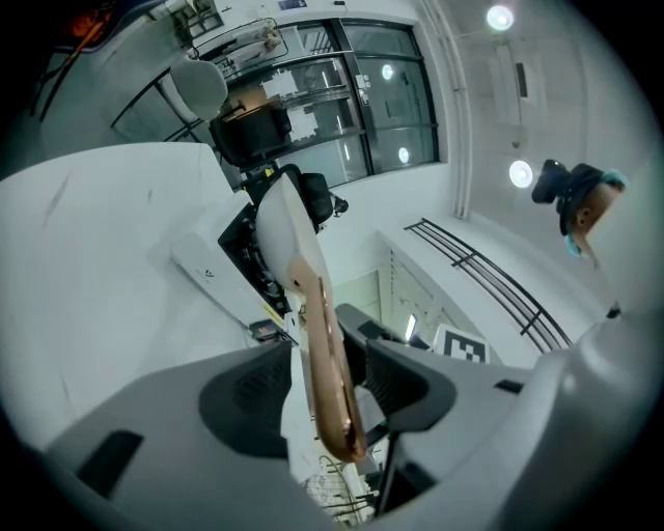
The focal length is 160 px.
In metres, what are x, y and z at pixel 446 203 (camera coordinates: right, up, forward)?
(3.078, 1.607, 3.356)

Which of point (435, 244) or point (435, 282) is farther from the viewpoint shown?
point (435, 244)

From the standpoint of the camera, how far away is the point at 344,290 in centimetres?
427.4

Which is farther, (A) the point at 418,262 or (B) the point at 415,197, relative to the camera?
(B) the point at 415,197

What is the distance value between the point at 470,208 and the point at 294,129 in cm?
436.8

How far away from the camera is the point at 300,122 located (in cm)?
216.1

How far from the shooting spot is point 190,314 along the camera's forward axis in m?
0.176

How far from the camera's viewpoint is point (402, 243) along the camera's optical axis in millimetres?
2875

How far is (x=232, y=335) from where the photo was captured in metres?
0.246

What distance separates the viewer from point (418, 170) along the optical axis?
281.2cm

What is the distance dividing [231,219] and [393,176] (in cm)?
345.8

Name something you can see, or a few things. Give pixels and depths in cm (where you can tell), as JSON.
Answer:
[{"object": "pan", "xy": [279, 223], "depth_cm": 22.4}, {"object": "handle", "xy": [321, 364]}]

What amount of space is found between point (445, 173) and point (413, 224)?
1.509m

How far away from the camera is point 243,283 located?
0.227 meters

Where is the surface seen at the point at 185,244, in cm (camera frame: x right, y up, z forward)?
(-18.4, 2.7, 15.9)

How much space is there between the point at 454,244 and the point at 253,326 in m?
3.613

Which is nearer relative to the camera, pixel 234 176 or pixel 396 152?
pixel 234 176

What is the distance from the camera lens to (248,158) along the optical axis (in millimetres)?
1455
